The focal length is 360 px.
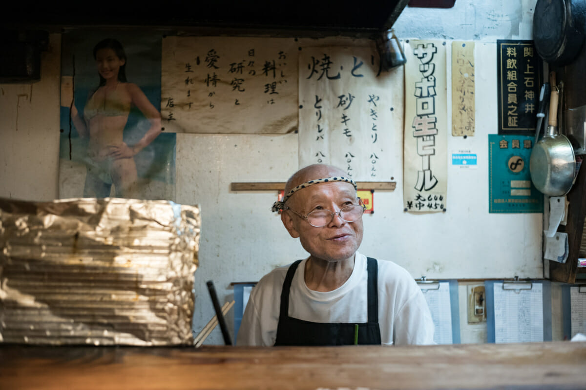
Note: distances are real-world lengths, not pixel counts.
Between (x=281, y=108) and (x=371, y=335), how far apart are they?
4.87ft

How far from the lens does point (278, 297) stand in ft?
5.90

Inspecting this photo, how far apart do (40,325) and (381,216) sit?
78.7 inches

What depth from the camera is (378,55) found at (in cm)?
240

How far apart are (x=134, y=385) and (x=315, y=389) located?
0.33 metres

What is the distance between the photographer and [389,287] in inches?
66.8

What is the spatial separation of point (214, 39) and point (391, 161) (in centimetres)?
142

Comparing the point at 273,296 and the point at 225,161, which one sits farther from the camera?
the point at 225,161

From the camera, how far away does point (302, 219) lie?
5.53 ft

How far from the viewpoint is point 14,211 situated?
0.80m

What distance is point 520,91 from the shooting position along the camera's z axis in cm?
245

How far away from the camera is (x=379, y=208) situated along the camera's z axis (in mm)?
2410

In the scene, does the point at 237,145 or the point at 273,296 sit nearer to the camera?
the point at 273,296

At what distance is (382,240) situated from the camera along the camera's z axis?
7.91 ft

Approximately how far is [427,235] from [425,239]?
0.03 m

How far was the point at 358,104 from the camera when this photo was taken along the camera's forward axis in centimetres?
241

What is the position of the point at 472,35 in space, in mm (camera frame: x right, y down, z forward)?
(1233, -1099, 2479)

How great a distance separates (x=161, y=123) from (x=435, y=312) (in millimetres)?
2178

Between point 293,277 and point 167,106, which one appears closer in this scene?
point 293,277

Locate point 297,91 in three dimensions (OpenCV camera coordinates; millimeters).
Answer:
(27, -685, 2383)

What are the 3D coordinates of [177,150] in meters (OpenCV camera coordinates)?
(-0.75, -0.29, 2.35)
